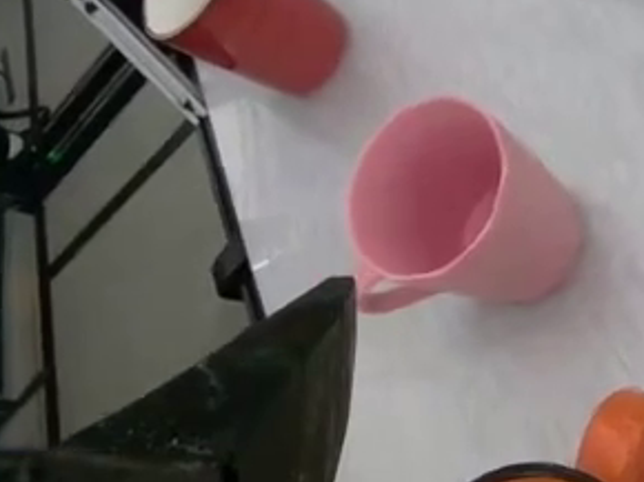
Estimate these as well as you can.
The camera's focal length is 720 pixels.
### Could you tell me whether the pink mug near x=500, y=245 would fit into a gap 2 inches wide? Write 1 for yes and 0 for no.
0

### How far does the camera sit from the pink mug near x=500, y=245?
Approximately 30.8 centimeters.

